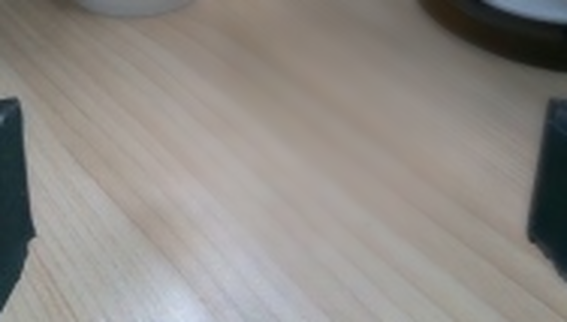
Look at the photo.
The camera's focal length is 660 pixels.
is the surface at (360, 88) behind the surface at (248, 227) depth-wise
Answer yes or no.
Yes.
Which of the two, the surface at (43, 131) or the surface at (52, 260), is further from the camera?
surface at (43, 131)
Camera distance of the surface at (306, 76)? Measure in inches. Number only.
8.8
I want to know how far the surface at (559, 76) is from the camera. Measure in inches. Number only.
9.1
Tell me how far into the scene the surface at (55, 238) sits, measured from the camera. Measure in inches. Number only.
6.6
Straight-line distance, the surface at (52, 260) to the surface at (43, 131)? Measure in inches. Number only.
2.0
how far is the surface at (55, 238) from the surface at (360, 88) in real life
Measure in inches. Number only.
4.3
